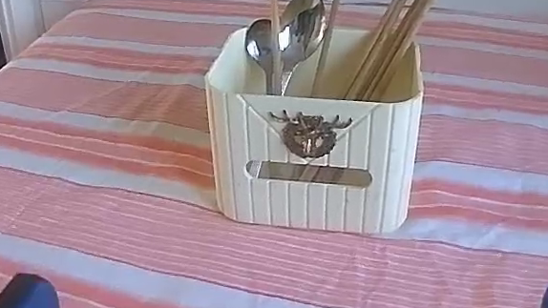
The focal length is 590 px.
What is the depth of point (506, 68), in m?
0.727
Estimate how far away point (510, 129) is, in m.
0.602
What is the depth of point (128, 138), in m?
0.587
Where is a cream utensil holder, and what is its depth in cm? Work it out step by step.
Position in the image: (294, 160)
Edges: (209, 124), (416, 141)
Size in pixels = sqrt((416 - 209)^2 + (141 - 124)^2) = 208 px
True size ≈ 15.7 cm
Depth = focal length * true size / size in pixels = 590 * 15.7 / 208 = 44.5 cm
